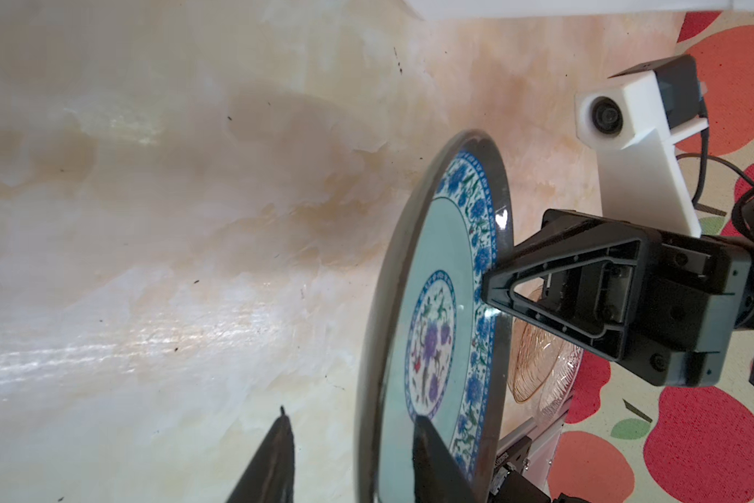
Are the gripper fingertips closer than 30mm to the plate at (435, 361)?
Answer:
Nope
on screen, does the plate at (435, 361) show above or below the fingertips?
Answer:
Above
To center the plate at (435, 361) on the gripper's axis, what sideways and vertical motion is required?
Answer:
36mm to the right, 30mm down
